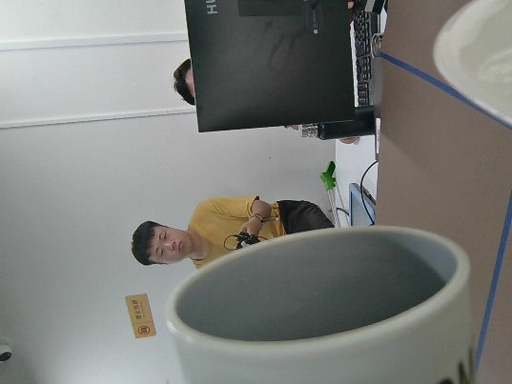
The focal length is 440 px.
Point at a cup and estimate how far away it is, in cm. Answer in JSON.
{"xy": [337, 320], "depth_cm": 16.0}
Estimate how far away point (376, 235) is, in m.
0.157
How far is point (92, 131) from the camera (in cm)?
261.3
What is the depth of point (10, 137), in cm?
253.0
